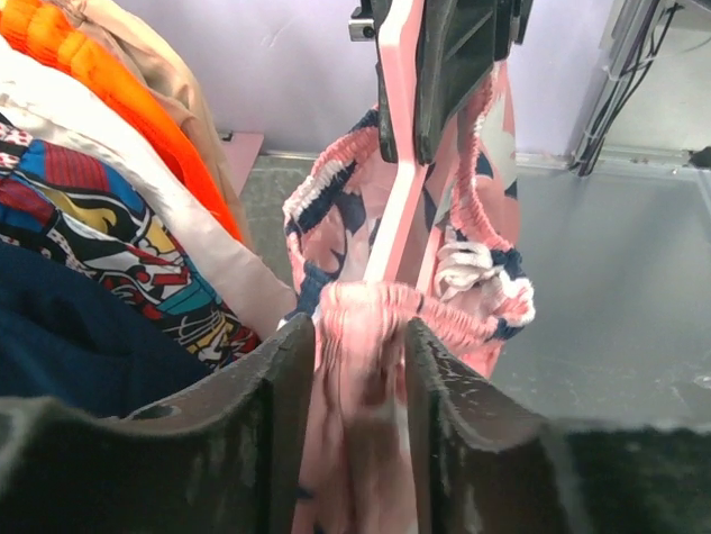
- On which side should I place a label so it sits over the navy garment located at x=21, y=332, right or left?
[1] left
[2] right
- 1
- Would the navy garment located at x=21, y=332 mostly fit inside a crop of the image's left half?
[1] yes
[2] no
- 1
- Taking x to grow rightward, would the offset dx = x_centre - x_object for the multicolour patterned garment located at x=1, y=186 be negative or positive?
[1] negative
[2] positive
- 2
